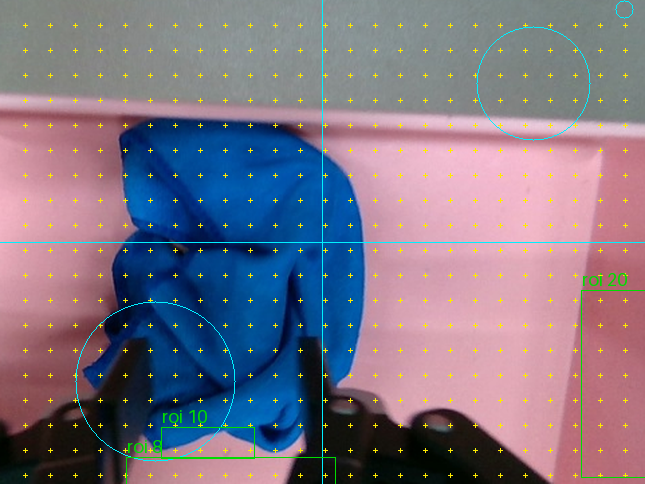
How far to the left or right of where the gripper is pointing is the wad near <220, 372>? 0.4 cm left
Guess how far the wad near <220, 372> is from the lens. Around 21.9 cm
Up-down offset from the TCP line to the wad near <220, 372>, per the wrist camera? 3.0 cm down
